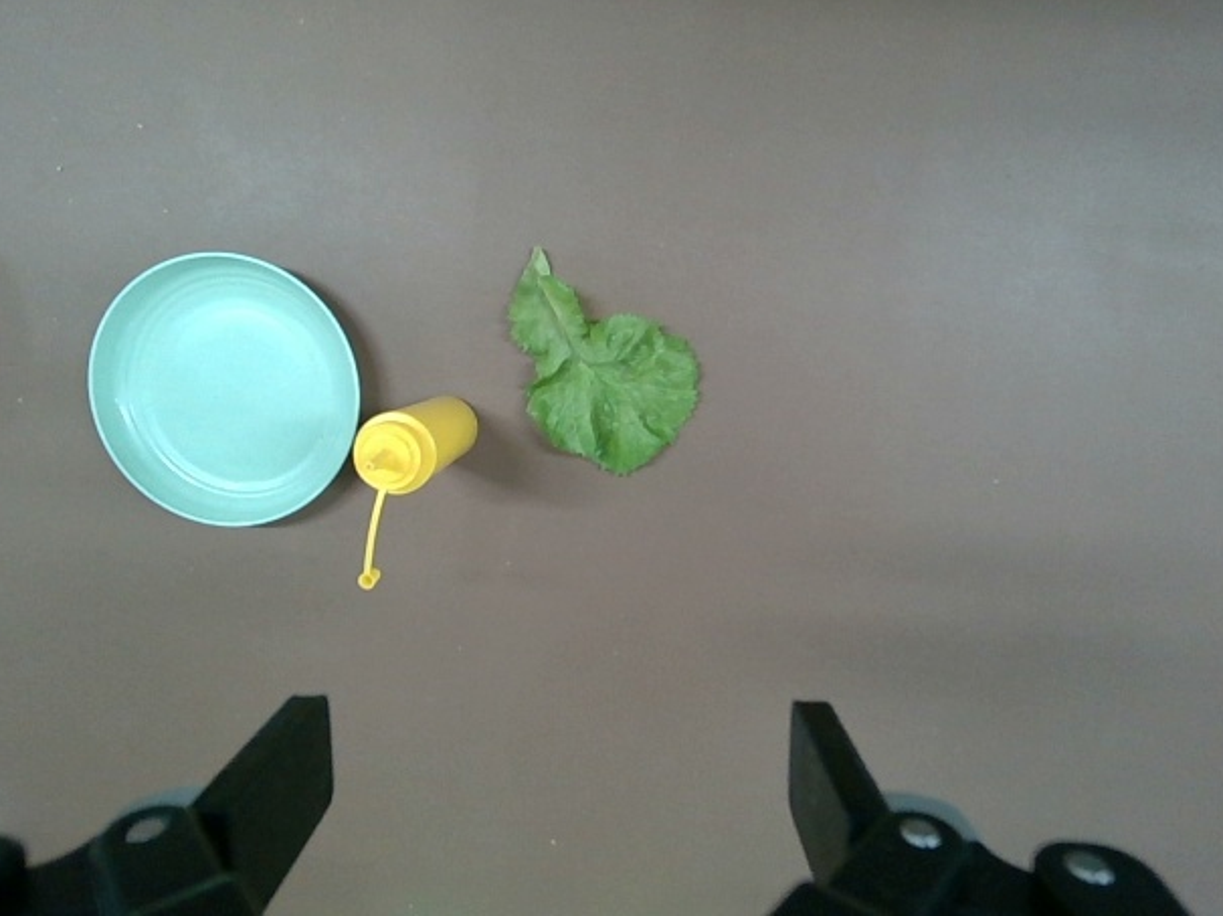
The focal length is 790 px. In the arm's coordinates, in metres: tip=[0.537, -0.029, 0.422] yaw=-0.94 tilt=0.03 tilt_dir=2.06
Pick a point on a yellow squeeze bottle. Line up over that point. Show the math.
Yellow squeeze bottle: at (415, 441)
Where the gripper would land: (617, 452)
Gap right in the image ≈ -0.109 m
Gap up in the image ≈ 0.026 m
Image right, in the arm's axes = (cos(yaw), sin(yaw)) = (cos(-0.94), sin(-0.94)) = (0.590, -0.808)
Image up, in the arm's axes = (-sin(yaw), cos(yaw)) = (0.808, 0.590)
Move = gap right · image right + gap up · image up = -0.109 · (0.590, -0.808) + 0.026 · (0.808, 0.590) = (-0.043, 0.103) m
Goal = tip + move = (0.537, -0.029) + (-0.043, 0.103) = (0.494, 0.074) m
Distance to move = √((-0.043)² + 0.103²) = 0.112 m
Lined up to begin with (within 0.02 m)? 0.112 ≥ 0.02, so no
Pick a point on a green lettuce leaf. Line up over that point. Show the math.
Green lettuce leaf: at (611, 395)
Where the gripper would land: (617, 452)
Gap right in the image ≈ -0.003 m
Gap up in the image ≈ 0.042 m
Image right, in the arm's axes = (cos(yaw), sin(yaw)) = (cos(-0.94), sin(-0.94)) = (0.590, -0.808)
Image up, in the arm's axes = (-sin(yaw), cos(yaw)) = (0.808, 0.590)
Move = gap right · image right + gap up · image up = -0.003 · (0.590, -0.808) + 0.042 · (0.808, 0.590) = (0.032, 0.027) m
Goal = tip + move = (0.537, -0.029) + (0.032, 0.027) = (0.569, -0.002) m
Distance to move = √(0.032² + 0.027²) = 0.042 m
Lined up to begin with (within 0.02 m)? 0.042 ≥ 0.02, so no
